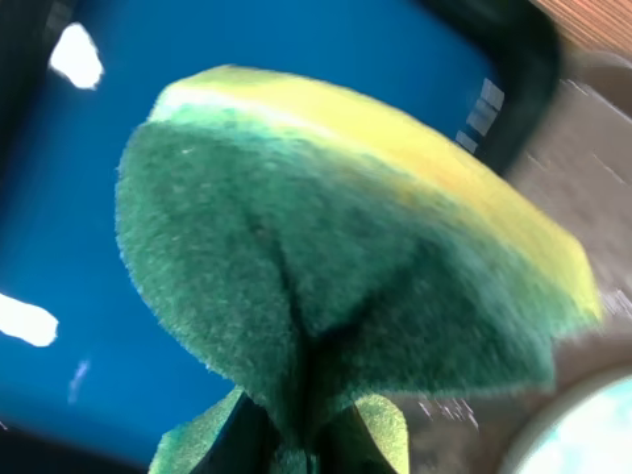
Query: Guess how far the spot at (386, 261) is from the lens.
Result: Approximately 6.9cm.
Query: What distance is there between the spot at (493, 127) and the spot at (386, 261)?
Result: Approximately 14.9cm.
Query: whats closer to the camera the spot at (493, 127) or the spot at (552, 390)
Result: The spot at (493, 127).
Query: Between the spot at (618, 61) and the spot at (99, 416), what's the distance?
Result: Approximately 29.6cm.
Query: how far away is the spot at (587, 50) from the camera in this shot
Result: Approximately 20.2cm.
